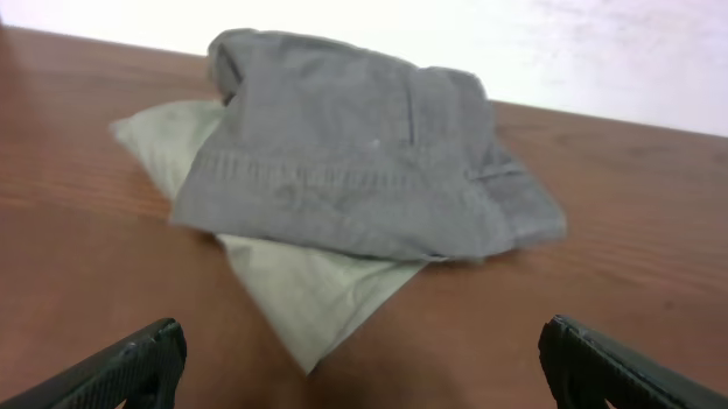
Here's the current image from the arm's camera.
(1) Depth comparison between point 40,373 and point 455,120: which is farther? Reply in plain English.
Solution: Comparing how far point 40,373 and point 455,120 are from the camera, the farther is point 455,120.
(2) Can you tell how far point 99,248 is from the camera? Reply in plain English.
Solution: The depth at point 99,248 is 268 mm.
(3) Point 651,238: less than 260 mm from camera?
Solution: No
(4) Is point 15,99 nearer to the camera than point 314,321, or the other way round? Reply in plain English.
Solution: In the depth comparison of point 314,321 and point 15,99, the closer one is point 314,321.
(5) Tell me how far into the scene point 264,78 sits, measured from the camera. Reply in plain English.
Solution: Looking through the camera, point 264,78 is about 222 mm away.
